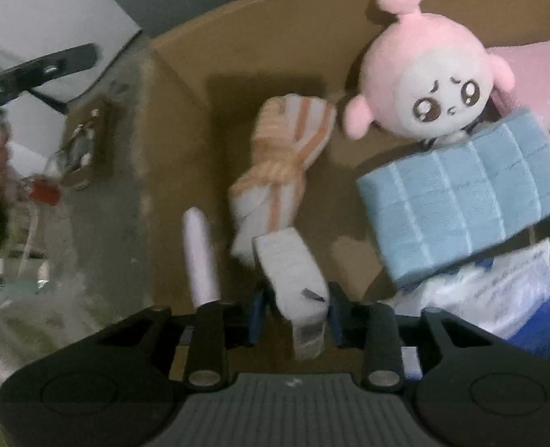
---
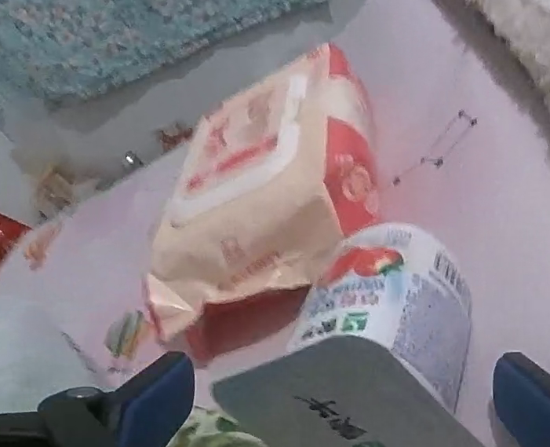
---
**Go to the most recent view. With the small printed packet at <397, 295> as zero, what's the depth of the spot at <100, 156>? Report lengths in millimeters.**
1811

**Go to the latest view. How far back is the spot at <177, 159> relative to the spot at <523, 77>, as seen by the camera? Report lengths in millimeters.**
283

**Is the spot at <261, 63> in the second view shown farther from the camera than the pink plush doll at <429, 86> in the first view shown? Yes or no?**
Yes

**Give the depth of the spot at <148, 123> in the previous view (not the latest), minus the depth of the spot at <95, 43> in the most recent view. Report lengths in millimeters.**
-1566

